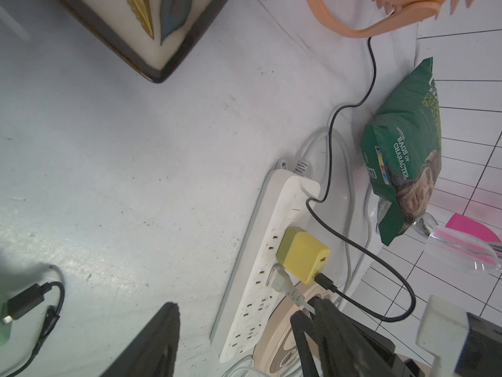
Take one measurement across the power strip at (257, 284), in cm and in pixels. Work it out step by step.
Physical size ≈ 24.3 cm
Opposite edges: (232, 358), (296, 174)
Size in pixels = sqrt((296 - 232)^2 + (358 - 174)^2) = 195 px
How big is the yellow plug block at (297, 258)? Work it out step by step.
Physical size ≈ 4.6 cm
Opposite edges: (288, 271), (313, 237)
Size in pixels = sqrt((313 - 288)^2 + (271 - 237)^2) = 42 px
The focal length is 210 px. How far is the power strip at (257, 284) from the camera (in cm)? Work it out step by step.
Depth = focal length * physical size / size in pixels = 210 * 24.3 / 195 = 26.2 cm
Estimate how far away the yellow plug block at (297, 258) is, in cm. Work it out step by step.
Depth = focal length * physical size / size in pixels = 210 * 4.6 / 42 = 23.0 cm
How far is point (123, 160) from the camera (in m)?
0.140
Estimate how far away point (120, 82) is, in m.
0.124
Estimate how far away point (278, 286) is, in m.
0.268
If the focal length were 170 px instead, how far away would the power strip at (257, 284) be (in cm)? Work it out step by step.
Depth = focal length * physical size / size in pixels = 170 * 24.3 / 195 = 21.2 cm
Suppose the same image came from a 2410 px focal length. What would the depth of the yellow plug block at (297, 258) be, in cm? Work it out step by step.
Depth = focal length * physical size / size in pixels = 2410 * 4.6 / 42 = 264.0 cm
